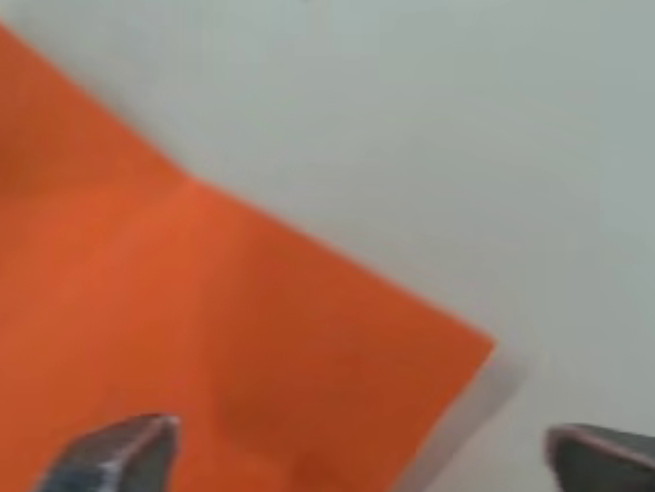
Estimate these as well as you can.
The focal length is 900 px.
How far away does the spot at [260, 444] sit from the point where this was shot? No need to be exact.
0.14 metres
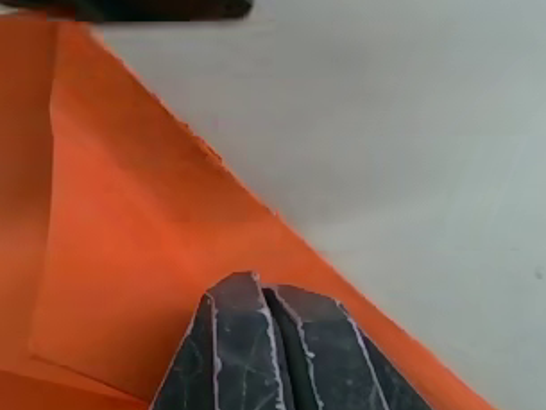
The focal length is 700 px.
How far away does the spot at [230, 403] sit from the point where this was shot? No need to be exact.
0.06 metres
